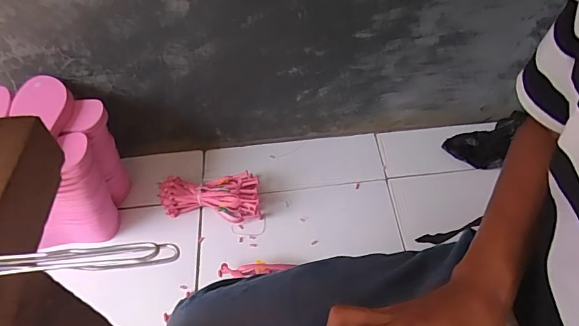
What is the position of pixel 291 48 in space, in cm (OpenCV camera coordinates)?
(0.4, -20.8, 74.0)

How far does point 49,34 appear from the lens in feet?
2.292

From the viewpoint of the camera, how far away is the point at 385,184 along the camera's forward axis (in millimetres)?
850

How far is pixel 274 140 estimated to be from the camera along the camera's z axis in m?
0.932

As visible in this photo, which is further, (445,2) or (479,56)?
(479,56)

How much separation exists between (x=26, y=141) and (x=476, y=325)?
32.3cm

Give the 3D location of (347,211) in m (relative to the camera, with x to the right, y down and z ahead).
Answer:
(0.117, 0.098, 0.822)

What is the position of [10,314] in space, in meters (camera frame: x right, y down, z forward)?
(-0.141, 0.077, 0.206)

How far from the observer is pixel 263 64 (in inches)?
30.22

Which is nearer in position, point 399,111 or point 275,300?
point 275,300

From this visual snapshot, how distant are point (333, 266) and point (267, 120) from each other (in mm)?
492

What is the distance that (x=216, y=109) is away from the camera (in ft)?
2.784

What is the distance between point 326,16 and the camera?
2.263 ft

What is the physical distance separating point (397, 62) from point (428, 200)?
28.2 cm

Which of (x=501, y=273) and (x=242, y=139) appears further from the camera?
(x=242, y=139)

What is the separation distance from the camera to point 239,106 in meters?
0.846

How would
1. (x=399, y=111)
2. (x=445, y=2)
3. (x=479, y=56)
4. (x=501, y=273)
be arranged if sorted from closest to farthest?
1. (x=501, y=273)
2. (x=445, y=2)
3. (x=479, y=56)
4. (x=399, y=111)

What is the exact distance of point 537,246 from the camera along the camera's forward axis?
0.360 m

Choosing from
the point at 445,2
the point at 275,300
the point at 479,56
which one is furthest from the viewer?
the point at 479,56

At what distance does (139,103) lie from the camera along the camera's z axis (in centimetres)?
81.6

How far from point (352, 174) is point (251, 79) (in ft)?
0.944

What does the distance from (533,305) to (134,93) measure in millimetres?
729

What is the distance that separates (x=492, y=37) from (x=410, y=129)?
254mm
